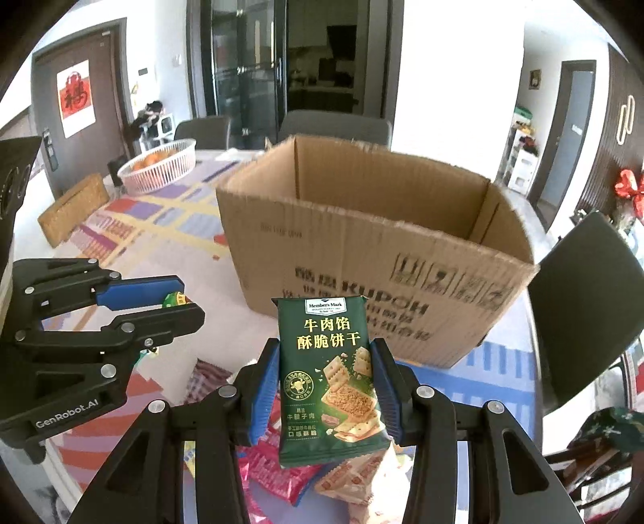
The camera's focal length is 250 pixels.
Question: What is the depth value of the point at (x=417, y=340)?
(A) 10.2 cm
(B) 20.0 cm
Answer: (B)

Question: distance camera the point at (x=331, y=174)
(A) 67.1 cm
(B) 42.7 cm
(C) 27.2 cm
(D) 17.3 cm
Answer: (C)

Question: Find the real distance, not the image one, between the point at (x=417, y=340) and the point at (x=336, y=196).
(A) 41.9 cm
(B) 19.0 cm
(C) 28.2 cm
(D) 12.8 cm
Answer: (B)

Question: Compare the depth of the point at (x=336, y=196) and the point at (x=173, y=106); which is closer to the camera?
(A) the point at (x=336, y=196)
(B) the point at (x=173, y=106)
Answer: (A)

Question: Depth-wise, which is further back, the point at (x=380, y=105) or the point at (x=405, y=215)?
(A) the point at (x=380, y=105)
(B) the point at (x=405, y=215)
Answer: (A)

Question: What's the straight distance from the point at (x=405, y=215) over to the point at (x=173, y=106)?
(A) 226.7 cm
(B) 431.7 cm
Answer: (A)

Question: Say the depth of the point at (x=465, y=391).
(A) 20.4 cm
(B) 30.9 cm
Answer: (A)

